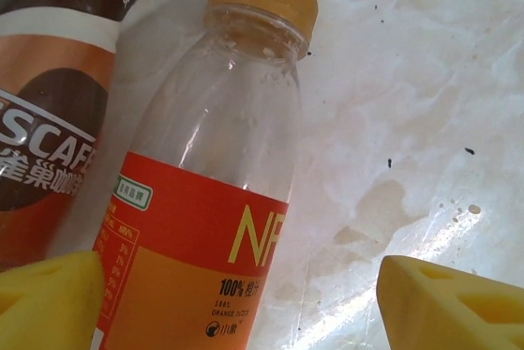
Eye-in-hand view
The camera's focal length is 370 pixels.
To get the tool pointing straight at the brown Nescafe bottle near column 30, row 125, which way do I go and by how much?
2.3 inches to the left; 1.2 inches up
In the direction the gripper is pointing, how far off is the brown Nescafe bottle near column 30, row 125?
0.9 inches
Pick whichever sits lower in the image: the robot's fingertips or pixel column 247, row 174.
the robot's fingertips
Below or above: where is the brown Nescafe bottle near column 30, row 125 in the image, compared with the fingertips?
above
